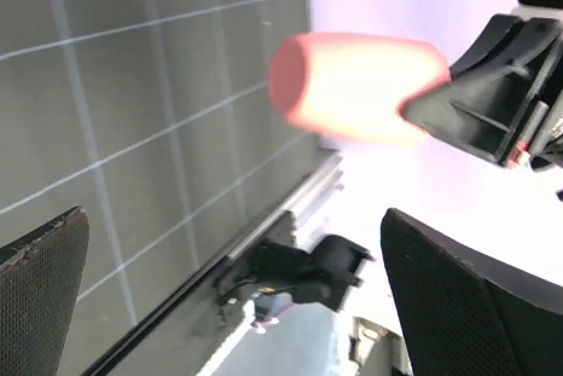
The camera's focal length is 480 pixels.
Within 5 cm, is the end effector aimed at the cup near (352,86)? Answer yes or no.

no

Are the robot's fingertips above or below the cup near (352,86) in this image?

below

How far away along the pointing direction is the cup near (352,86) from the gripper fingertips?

5.3 in

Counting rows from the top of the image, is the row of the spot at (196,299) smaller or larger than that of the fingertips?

larger

